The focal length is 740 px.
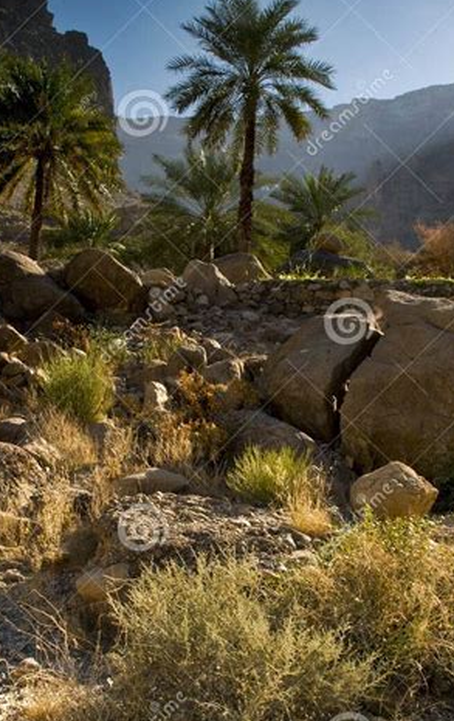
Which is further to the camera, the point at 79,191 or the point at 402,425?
the point at 79,191

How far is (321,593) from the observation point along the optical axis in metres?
3.66

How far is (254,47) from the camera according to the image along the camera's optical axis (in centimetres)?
1783

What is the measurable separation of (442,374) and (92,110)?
16.4 metres

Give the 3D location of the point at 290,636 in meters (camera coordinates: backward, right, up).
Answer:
(-2.96, 0.26, -1.13)

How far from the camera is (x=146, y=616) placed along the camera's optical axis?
3277 mm

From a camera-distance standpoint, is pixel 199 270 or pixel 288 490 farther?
pixel 199 270

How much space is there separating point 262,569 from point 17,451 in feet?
9.13

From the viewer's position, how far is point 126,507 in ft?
16.3

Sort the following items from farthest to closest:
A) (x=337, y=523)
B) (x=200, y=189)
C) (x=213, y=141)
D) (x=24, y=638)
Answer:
1. (x=200, y=189)
2. (x=213, y=141)
3. (x=337, y=523)
4. (x=24, y=638)

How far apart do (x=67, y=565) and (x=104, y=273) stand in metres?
7.26

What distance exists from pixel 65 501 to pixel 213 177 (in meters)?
17.9

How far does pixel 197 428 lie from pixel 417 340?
2150 mm

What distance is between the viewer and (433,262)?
18175mm

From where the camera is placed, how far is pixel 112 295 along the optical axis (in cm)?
1149

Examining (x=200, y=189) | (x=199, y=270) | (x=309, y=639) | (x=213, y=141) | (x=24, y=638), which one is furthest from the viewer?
(x=200, y=189)

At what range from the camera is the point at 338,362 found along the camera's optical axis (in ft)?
23.7

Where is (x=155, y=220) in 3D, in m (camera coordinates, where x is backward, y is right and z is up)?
(-21.98, -2.04, 3.96)

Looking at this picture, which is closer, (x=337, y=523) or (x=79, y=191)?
(x=337, y=523)

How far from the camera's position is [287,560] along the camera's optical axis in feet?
13.8

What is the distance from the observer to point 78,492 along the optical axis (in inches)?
225

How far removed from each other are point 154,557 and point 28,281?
770 centimetres

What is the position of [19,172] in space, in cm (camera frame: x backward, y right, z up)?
(-1981, -530, 474)
